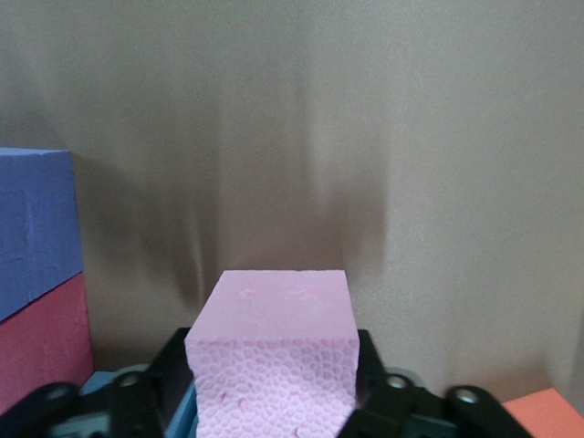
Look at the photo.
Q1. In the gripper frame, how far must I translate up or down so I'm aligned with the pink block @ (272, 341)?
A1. 2.5 centimetres up.

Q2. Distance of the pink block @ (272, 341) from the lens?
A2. Approximately 12.2 centimetres.

